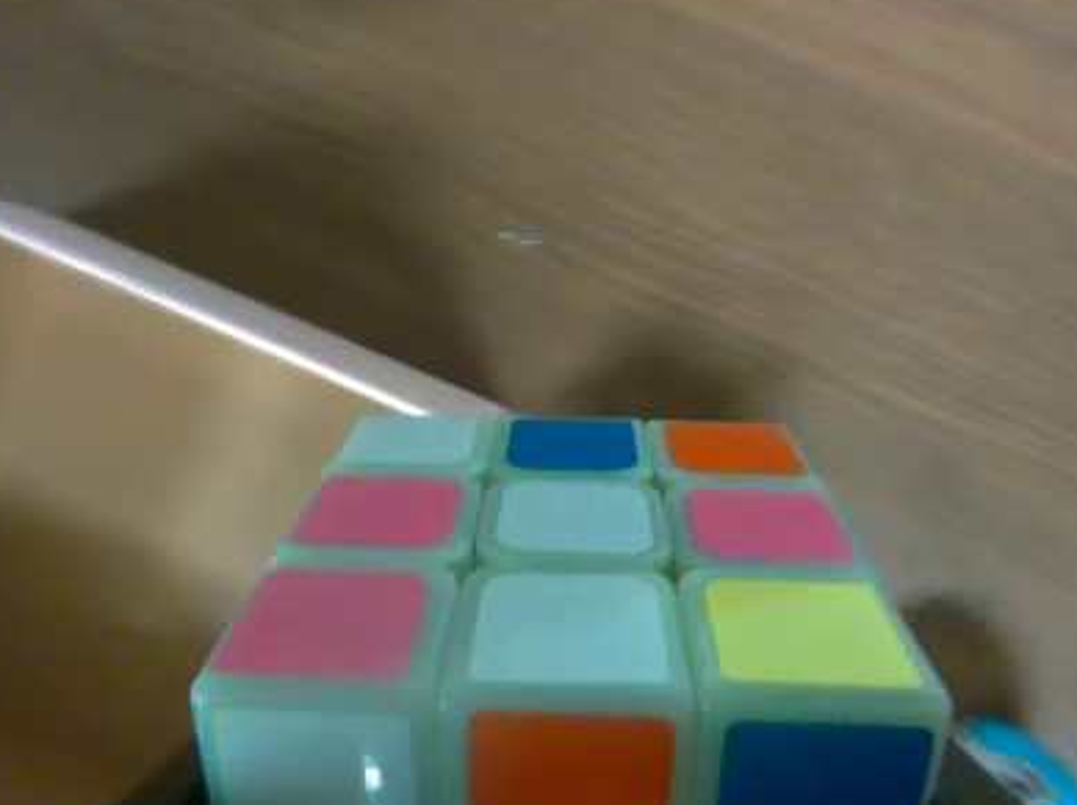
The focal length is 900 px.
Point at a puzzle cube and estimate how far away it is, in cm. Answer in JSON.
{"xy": [563, 659], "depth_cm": 7.1}
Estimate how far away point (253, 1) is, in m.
0.326
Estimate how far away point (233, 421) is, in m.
0.334
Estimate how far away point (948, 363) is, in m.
0.316
